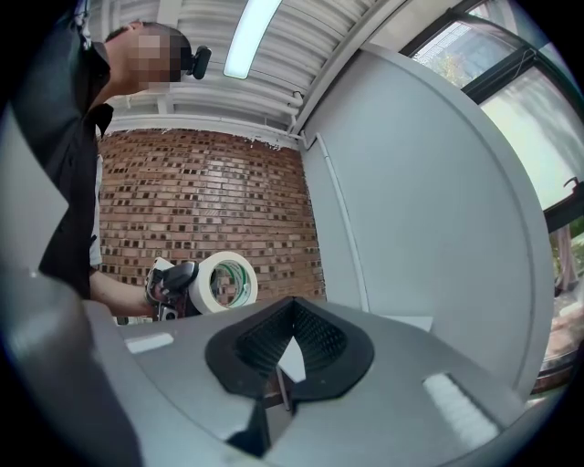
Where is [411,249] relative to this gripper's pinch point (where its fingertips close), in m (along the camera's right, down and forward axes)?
(0.587, 0.041, 0.454)

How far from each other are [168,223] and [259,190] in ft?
2.480

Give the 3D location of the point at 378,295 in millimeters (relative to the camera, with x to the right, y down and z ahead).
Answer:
(494, 384, 704)

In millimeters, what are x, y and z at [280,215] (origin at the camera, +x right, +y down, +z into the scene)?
(-124, -128, 1171)

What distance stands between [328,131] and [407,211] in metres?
1.022

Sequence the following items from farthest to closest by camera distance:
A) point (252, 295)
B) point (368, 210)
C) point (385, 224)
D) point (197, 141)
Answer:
1. point (197, 141)
2. point (368, 210)
3. point (385, 224)
4. point (252, 295)

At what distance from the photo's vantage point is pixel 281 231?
1.126 m

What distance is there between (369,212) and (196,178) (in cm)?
129.4

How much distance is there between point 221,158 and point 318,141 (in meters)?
0.937

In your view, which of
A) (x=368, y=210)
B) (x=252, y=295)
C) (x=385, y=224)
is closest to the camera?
(x=252, y=295)

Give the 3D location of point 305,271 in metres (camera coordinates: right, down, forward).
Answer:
(0.084, 0.336, 1.106)

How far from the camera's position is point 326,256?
3.764ft

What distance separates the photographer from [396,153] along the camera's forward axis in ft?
2.012

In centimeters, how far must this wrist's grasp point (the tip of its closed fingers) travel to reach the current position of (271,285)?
92.6

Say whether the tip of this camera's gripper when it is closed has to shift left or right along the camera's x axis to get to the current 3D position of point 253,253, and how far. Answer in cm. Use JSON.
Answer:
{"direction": "left", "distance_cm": 29.6}

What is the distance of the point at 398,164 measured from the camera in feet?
2.013

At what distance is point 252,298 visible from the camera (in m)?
0.228

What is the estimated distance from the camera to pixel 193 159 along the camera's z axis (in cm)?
95.9

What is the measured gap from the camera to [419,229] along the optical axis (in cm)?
53.1

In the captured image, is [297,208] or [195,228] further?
[297,208]

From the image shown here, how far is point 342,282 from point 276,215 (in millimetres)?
746

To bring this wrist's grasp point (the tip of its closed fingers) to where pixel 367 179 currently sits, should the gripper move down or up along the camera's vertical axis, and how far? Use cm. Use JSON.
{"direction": "up", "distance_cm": 38.6}

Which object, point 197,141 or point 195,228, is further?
point 197,141

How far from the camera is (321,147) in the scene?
1171mm

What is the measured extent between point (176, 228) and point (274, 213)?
0.747m

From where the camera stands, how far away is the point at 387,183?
684mm
